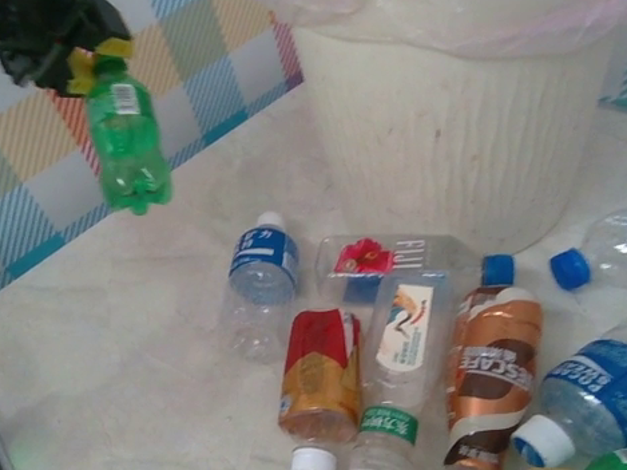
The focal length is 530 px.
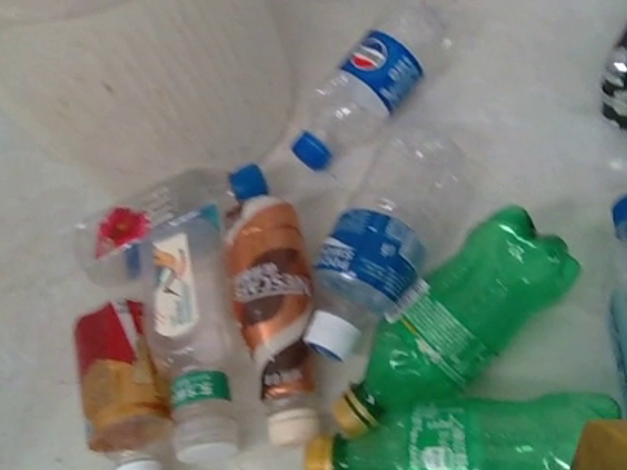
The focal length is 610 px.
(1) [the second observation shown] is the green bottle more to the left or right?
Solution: Right
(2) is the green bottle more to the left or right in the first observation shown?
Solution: Left
